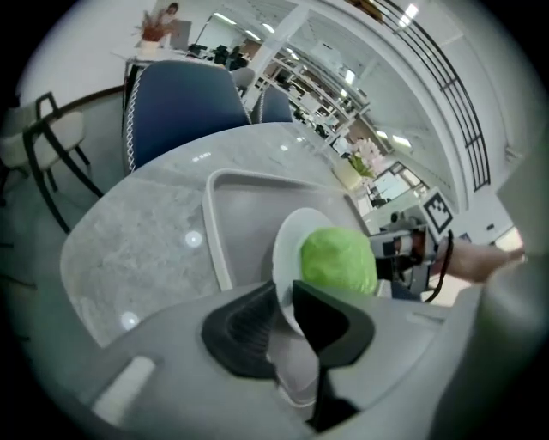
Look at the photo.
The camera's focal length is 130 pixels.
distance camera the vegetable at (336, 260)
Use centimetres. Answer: Its depth is about 10.7 centimetres.
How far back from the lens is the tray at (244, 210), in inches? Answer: Around 5.8 inches.
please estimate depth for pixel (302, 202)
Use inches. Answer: It's 9.1 inches away.
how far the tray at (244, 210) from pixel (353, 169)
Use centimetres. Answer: Around 48.6 centimetres.
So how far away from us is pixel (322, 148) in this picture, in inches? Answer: The depth is 25.0 inches.
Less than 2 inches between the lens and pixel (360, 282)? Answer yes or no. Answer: no
